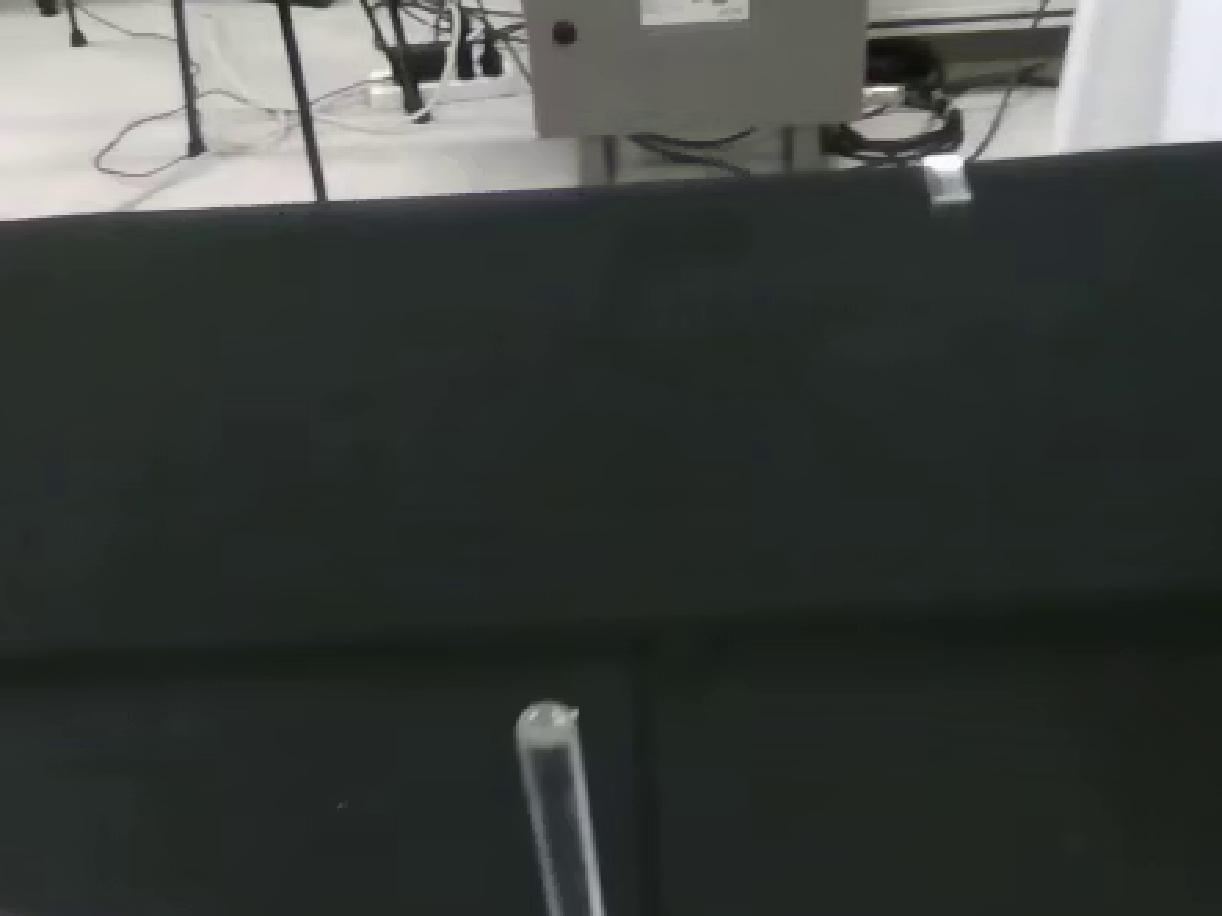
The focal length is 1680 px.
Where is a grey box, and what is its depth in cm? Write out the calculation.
Pixel: (644, 62)
Endpoints: (531, 33), (864, 33)
Span in the image = 864 - 531 = 333 px
True span ≈ 43.1 cm
Depth = focal length * true span / span in the image = 1680 * 43.1 / 333 = 217.4 cm
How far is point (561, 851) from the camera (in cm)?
23.6
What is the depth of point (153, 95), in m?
2.701
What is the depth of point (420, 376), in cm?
73.3
